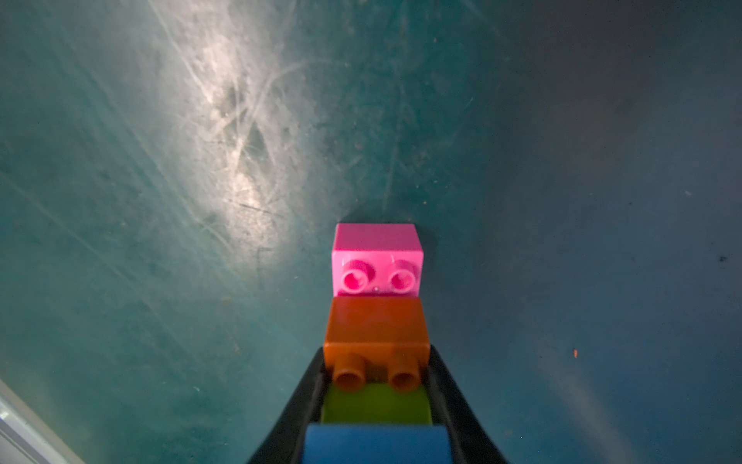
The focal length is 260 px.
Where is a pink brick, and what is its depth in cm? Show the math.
Position in the image: (377, 252)
Opposite edges: (332, 259), (422, 259)
Span in pixels = 422 − 332 = 90 px
Real span ≈ 3.1 cm
Distance from the camera = focal length × real span ÷ span in pixels = 260 × 3.1 ÷ 90 = 9.0 cm
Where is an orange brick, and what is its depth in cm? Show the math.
Position in the image: (377, 342)
Opposite edges: (324, 343), (429, 344)
Span in pixels = √((429 − 324)² + (344 − 343)²) = 105 px
Real span ≈ 3.1 cm
Distance from the camera = focal length × real span ÷ span in pixels = 260 × 3.1 ÷ 105 = 7.7 cm
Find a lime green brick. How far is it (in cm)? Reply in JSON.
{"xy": [356, 410], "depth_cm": 7.2}
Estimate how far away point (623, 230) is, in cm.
11.0
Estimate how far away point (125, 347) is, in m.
0.13
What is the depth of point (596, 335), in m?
0.14
